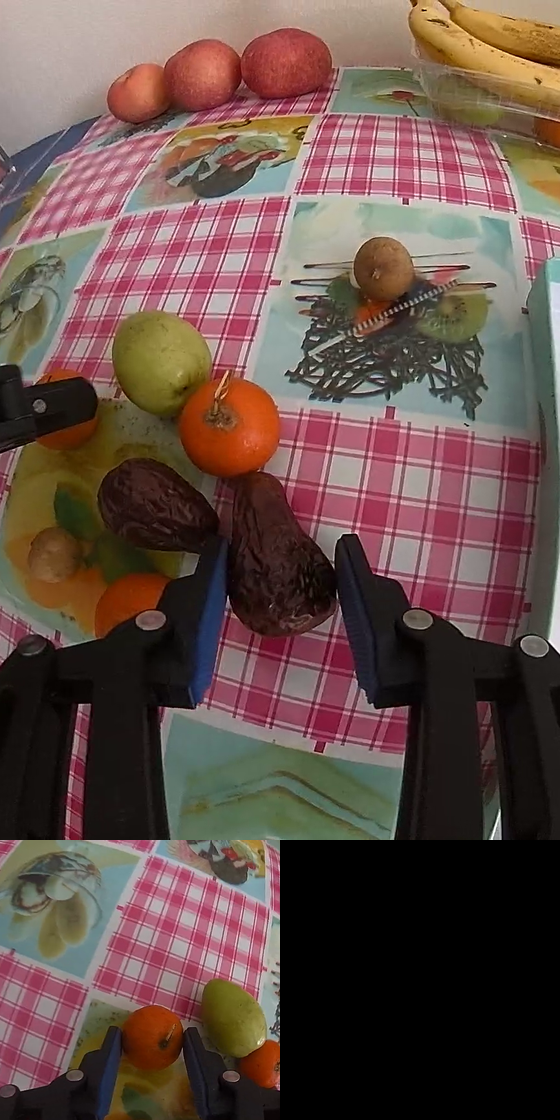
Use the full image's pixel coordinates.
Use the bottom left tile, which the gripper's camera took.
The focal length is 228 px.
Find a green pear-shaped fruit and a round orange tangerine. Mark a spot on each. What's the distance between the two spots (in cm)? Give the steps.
Green pear-shaped fruit: at (233, 1017), depth: about 12.1 cm
Round orange tangerine: at (152, 1037), depth: about 10.9 cm
Gap in the image plane: about 4.6 cm
Depth gap = 12.1 - 10.9 = 1.2 cm
Total distance = sqrt(gap in the image plane^2 + depth gap^2) = sqrt(4.6^2 + 1.2^2) = 4.8 cm
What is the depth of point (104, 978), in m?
0.14
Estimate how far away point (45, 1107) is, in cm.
5.7
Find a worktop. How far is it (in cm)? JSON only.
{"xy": [57, 978], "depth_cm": 13.7}
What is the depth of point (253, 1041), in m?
0.12
